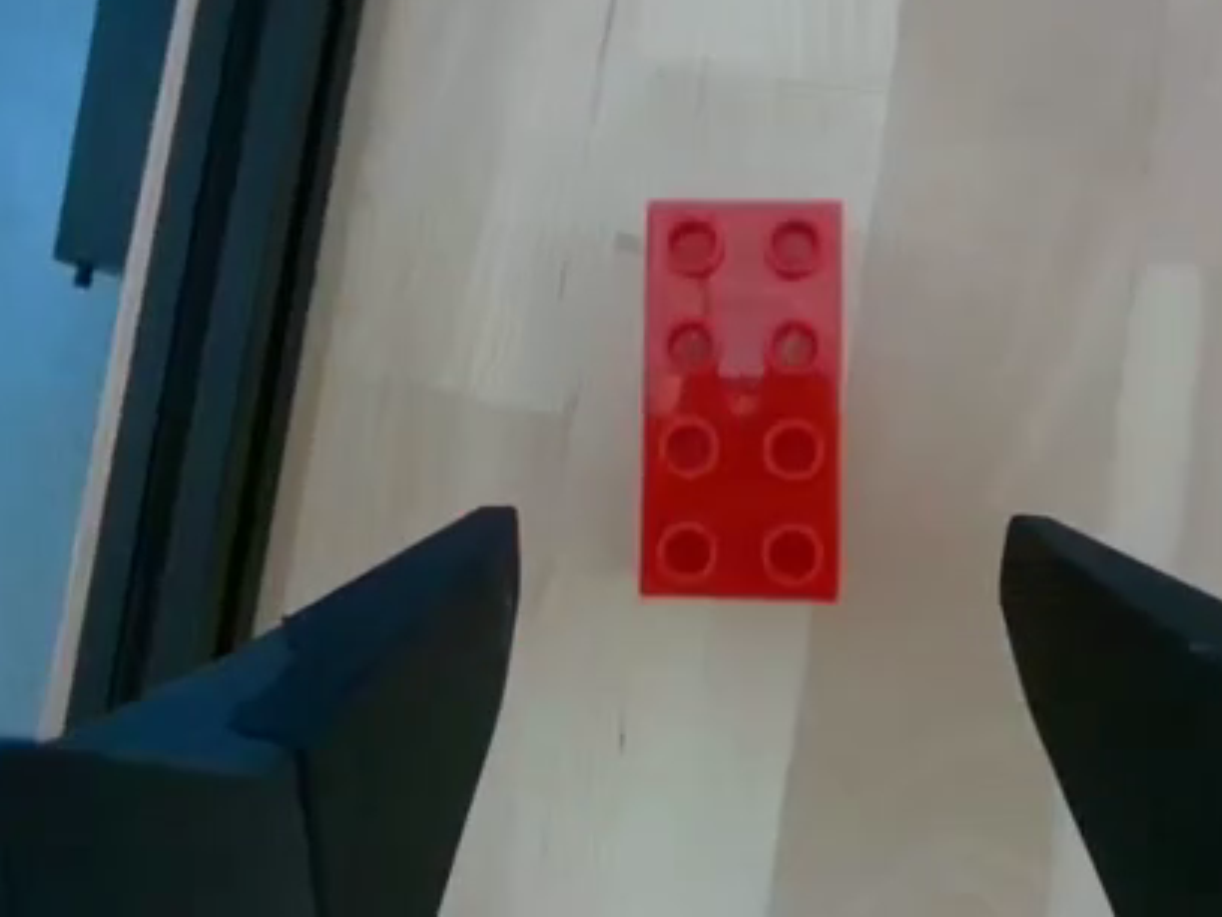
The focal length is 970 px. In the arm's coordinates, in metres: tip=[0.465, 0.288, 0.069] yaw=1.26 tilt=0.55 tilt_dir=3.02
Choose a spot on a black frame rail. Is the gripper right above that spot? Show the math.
Black frame rail: at (190, 316)
Spot straight below the gripper: (774, 561)
Error right in the picture ≈ -0.099 m
Error up in the picture ≈ 0.042 m
Picture right, in the arm's axes = (cos(yaw), sin(yaw)) = (cos(1.26), sin(1.26)) = (0.306, 0.952)
Picture up, in the arm's axes = (-sin(yaw), cos(yaw)) = (-0.952, 0.306)
Move = error right * picture right + error up * picture up = -0.099 * (0.306, 0.952) + 0.042 * (-0.952, 0.306) = (-0.070, -0.081) m
New position = tip + move = (0.465, 0.288) + (-0.070, -0.081) = (0.395, 0.207) m
Length of the move = sqrt((-0.070)^2 + (-0.081)^2) = 0.107 m
Lined up (within 0.02 m)? 0.107 >= 0.02, so no
